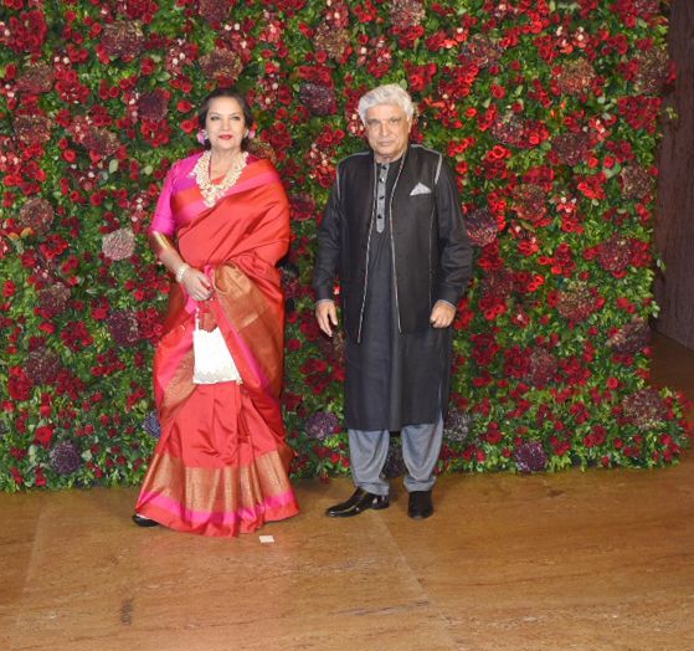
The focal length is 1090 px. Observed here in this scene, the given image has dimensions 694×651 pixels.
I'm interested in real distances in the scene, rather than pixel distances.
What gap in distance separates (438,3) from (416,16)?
12 centimetres

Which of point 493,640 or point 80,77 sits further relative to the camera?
point 80,77

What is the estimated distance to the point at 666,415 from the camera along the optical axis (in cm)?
470

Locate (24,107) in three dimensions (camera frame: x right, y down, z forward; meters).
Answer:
(-1.25, -0.84, 4.21)

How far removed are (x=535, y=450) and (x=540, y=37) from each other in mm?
1704

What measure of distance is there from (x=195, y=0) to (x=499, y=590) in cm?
245

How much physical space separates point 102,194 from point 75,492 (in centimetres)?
121

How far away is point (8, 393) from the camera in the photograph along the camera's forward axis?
174 inches

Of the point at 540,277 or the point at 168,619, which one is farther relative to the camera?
the point at 540,277

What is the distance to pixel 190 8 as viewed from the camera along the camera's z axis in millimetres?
4189

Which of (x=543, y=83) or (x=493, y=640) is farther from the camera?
(x=543, y=83)

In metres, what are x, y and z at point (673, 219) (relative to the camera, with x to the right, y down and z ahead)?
(2.13, -0.69, 7.05)

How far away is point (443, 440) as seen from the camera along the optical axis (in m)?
4.63

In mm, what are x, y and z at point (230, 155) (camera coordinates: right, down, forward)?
(-426, -619, 3963)

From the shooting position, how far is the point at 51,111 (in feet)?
13.9

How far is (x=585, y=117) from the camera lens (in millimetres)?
4429

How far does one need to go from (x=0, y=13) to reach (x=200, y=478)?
6.38 ft

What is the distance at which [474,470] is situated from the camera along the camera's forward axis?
466 cm

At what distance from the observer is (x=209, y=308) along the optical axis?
154 inches

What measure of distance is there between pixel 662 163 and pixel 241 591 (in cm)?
494

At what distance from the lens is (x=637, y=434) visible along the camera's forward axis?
4.69 metres
